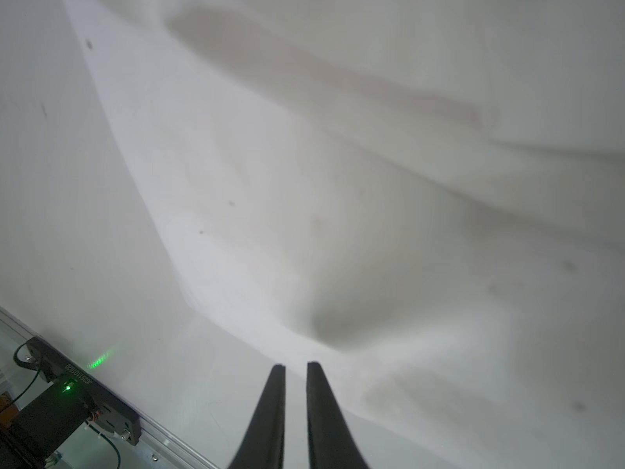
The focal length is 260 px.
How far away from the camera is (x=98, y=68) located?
0.417ft

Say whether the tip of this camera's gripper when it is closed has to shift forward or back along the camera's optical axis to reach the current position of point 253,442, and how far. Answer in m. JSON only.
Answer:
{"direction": "back", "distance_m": 0.034}

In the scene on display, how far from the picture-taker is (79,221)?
0.196 metres

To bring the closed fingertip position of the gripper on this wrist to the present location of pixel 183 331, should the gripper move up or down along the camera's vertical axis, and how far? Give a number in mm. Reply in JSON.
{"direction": "down", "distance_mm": 24}

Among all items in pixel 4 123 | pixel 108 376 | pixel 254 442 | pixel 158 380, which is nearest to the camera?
pixel 254 442

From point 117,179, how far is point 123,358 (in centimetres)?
21.5

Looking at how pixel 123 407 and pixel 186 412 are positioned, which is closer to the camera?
pixel 186 412

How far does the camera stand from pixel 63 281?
252 millimetres

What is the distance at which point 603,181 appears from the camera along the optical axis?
84mm

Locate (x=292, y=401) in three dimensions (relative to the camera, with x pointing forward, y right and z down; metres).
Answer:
(0.195, -0.015, 0.115)

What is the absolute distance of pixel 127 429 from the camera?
328mm

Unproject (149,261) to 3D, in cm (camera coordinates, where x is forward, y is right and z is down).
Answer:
(18.4, -12.0, 1.8)

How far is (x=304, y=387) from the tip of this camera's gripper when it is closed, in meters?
0.099

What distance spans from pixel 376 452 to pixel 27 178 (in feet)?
1.095

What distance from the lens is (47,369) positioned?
33.9 cm

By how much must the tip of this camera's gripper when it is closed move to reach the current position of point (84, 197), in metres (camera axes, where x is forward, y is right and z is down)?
(0.086, -0.163, -0.075)

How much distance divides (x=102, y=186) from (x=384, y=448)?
252 mm

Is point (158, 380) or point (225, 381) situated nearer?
point (225, 381)

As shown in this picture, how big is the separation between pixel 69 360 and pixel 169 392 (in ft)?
0.631

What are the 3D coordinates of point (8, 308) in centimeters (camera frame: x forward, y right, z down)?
(34.9, -44.0, 10.0)

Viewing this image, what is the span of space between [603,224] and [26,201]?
36.9cm

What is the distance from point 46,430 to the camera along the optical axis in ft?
0.978

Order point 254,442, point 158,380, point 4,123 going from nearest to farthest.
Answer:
point 254,442, point 4,123, point 158,380

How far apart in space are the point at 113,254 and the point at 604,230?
27.4 cm

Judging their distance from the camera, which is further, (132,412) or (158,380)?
(132,412)

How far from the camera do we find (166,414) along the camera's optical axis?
0.295 meters

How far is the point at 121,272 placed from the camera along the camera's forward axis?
0.671 feet
